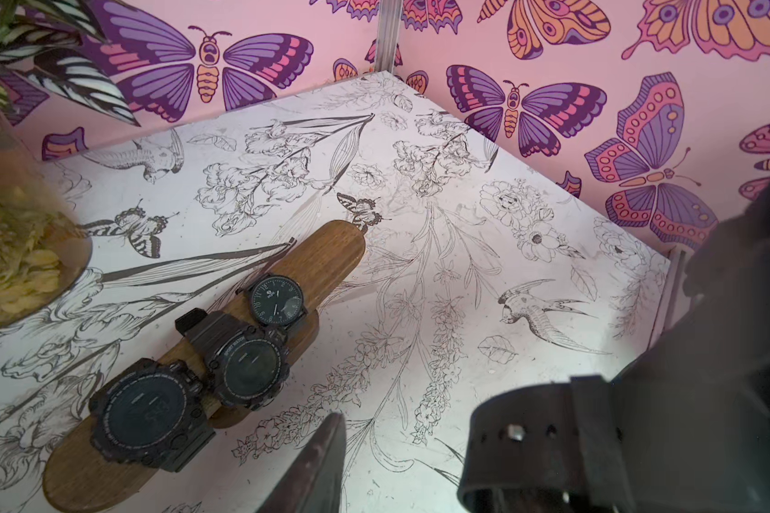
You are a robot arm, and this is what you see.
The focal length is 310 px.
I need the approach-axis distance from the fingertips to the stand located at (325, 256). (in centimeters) 19.9 cm more.
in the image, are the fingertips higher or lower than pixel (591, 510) In the image, the fingertips appear higher than pixel (591, 510).
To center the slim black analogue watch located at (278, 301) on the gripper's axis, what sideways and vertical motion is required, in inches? In the gripper's frame, pointing the fingers straight at the slim black analogue watch located at (278, 301) calls for a shift of 4.5 in left and 2.1 in down.
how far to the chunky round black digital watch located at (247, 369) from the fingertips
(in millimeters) Looks like 168 mm.
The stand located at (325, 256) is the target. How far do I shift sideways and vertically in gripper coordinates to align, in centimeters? The sideways and vertical offset from the gripper's axis to the stand located at (325, 256) is 8.8 cm left and 4.2 cm down.
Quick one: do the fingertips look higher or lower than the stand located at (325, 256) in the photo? The fingertips are lower in the photo.
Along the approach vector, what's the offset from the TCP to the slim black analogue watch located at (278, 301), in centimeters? Still 14.6 cm.
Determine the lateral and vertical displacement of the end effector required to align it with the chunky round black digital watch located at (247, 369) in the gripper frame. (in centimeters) Move the gripper 11.8 cm left and 7.3 cm down.
